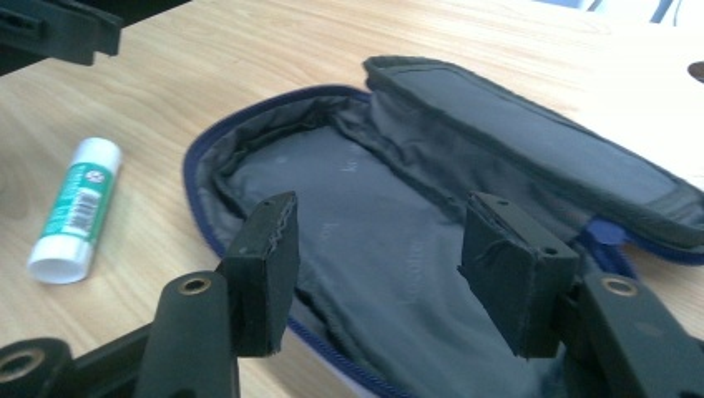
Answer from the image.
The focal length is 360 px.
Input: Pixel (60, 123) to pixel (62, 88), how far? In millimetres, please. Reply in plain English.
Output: From pixel (60, 123) to pixel (62, 88) it is 63 mm.
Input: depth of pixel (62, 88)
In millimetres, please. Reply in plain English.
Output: From the look of it, pixel (62, 88) is 332 mm from the camera.
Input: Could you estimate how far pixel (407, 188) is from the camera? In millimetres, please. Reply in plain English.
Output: The camera sees pixel (407, 188) at a depth of 218 mm.
